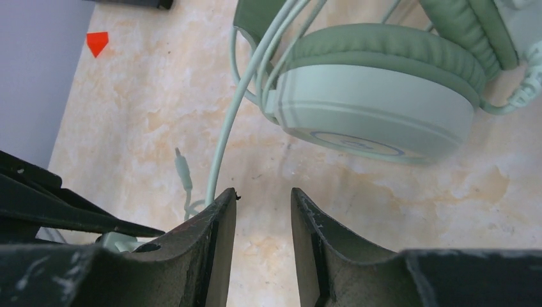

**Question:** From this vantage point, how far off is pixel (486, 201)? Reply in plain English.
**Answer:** Along the camera's viewing axis, pixel (486, 201) is 15.5 centimetres out.

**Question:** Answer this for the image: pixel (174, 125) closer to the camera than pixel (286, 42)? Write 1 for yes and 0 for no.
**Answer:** 0

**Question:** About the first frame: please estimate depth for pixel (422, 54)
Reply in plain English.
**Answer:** The image puts pixel (422, 54) at a depth of 10.2 centimetres.

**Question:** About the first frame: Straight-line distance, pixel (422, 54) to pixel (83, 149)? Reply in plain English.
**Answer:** The actual distance between pixel (422, 54) and pixel (83, 149) is close to 53.2 centimetres.

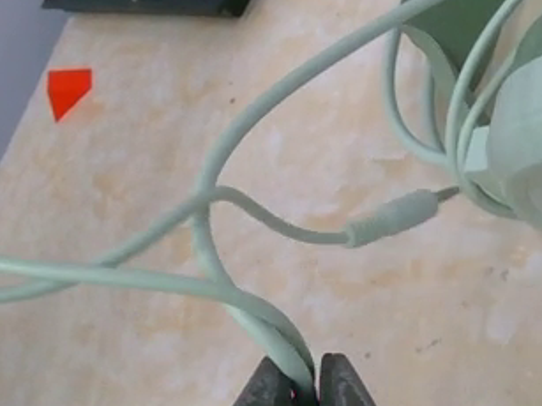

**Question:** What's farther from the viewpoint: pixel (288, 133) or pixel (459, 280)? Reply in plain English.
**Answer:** From the camera's viewpoint, the farther of pixel (288, 133) and pixel (459, 280) is pixel (288, 133).

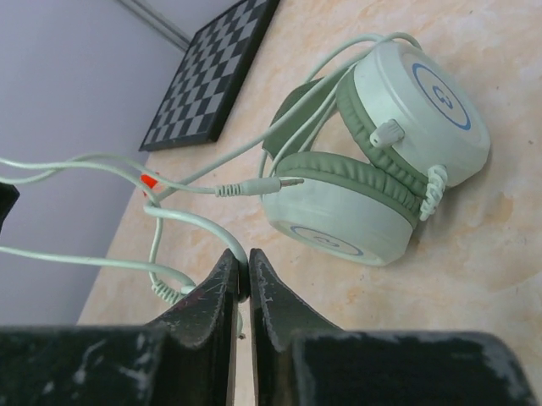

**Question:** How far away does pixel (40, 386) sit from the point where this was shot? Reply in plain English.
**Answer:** The distance from the camera to pixel (40, 386) is 3.0 centimetres.

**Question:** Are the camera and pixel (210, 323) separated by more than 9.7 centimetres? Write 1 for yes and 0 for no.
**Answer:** 0

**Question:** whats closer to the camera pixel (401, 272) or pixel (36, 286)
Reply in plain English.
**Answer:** Comparing pixel (401, 272) and pixel (36, 286), the smaller distance from the camera belongs to pixel (401, 272).

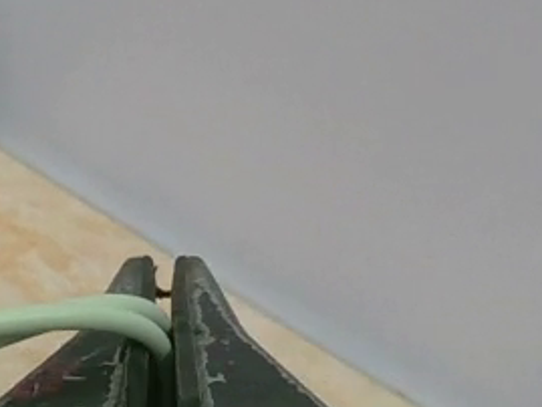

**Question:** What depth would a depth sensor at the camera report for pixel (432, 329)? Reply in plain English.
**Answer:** The image puts pixel (432, 329) at a depth of 65.4 centimetres.

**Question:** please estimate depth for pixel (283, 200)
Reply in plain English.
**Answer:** The distance between the lens and pixel (283, 200) is 65.8 centimetres.

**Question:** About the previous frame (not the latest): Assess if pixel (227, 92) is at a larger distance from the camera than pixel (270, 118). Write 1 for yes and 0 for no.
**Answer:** 1

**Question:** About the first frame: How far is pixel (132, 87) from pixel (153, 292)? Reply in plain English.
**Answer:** From pixel (132, 87) to pixel (153, 292) it is 42.2 centimetres.

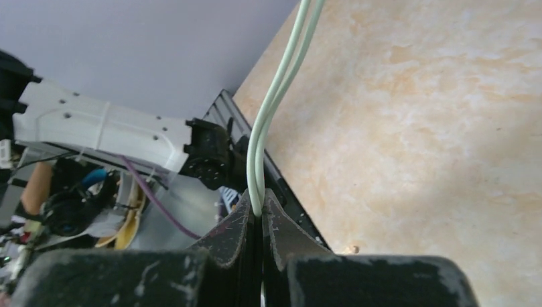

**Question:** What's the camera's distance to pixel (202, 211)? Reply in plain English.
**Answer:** Pixel (202, 211) has a depth from the camera of 61.6 centimetres.

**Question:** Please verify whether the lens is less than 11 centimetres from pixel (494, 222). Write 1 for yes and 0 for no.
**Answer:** 0

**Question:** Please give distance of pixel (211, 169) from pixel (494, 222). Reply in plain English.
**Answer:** The segment joining pixel (211, 169) and pixel (494, 222) has a length of 33.0 centimetres.

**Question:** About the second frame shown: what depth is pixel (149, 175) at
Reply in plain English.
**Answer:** The distance from the camera to pixel (149, 175) comes out to 50.7 centimetres.

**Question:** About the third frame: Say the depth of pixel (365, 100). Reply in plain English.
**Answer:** From where the picture was taken, pixel (365, 100) is about 21.0 centimetres away.

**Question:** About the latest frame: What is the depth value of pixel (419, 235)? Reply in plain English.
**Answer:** The distance from the camera to pixel (419, 235) is 29.6 centimetres.

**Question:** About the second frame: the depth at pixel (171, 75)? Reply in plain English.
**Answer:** The scene depth at pixel (171, 75) is 54.3 centimetres.

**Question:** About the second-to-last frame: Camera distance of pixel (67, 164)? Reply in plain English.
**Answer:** From the lens, pixel (67, 164) is about 69.6 centimetres away.

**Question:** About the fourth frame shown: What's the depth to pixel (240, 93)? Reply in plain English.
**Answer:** Seen from the camera, pixel (240, 93) lies at a depth of 64.3 centimetres.

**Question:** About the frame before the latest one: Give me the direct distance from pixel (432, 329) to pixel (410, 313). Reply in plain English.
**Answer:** The segment joining pixel (432, 329) and pixel (410, 313) has a length of 1.9 centimetres.

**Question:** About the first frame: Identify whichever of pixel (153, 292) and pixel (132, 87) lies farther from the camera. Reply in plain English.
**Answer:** Of pixel (153, 292) and pixel (132, 87), the one sitting further away is pixel (132, 87).

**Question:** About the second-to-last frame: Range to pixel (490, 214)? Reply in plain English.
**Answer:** Looking through the camera, pixel (490, 214) is about 61.6 centimetres away.

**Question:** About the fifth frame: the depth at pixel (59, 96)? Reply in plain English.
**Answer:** Relative to the camera, pixel (59, 96) sits at a depth of 33.9 centimetres.

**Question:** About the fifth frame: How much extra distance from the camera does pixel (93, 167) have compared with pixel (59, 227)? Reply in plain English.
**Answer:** Along the optical axis, pixel (93, 167) is offset behind pixel (59, 227) by 13.3 centimetres.

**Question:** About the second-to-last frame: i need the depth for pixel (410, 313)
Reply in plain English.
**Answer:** Looking through the camera, pixel (410, 313) is about 65.5 centimetres away.

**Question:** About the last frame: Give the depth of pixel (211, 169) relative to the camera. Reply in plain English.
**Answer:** Pixel (211, 169) has a depth from the camera of 41.8 centimetres.

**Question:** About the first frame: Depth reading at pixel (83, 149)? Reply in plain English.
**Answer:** The image puts pixel (83, 149) at a depth of 47.2 centimetres.

